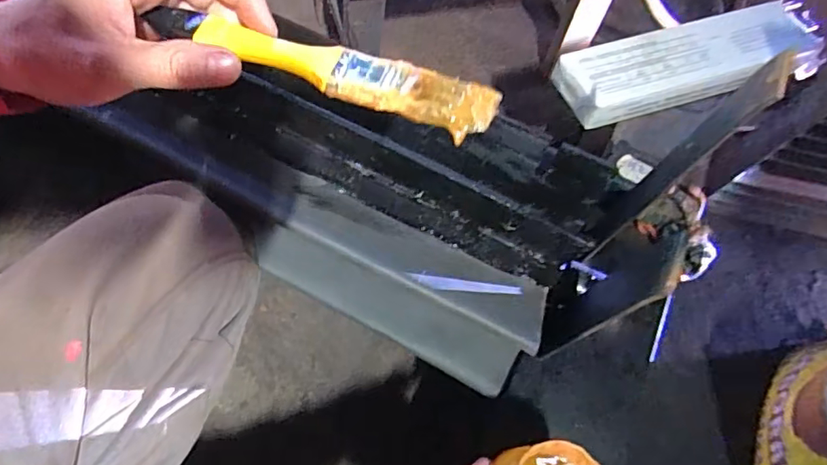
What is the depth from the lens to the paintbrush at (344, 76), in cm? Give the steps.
Edges: (154, 10), (492, 121)
Real size across the line of sight ~ 16.4 cm
Size in the image = sqrt((492 - 154)**2 + (121 - 10)**2) = 356 px
Focal length ~ 540 px
Depth = focal length * real size / size in the image = 540 * 16.4 / 356 = 24.9 cm
